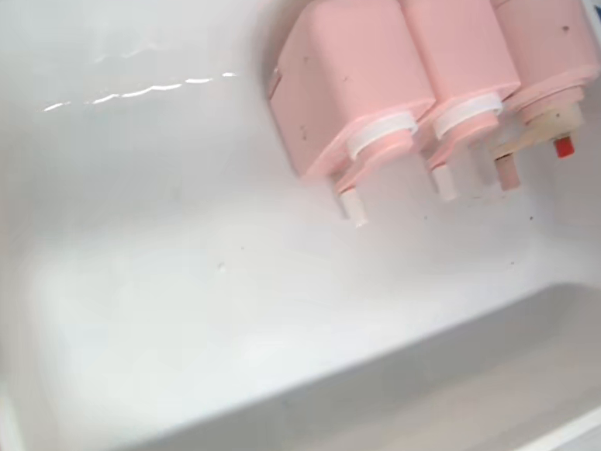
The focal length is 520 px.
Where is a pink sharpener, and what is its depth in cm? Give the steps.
Pixel: (348, 89)
Edges: (283, 47), (413, 135)
Size in pixels = sqrt((413 - 283)^2 + (135 - 47)^2) = 157 px
Physical size: about 7.7 cm
Distance from the camera = focal length * physical size / size in pixels = 520 * 7.7 / 157 = 25.5 cm
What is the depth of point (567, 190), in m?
0.32
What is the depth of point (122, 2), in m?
0.24
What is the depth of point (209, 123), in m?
0.29
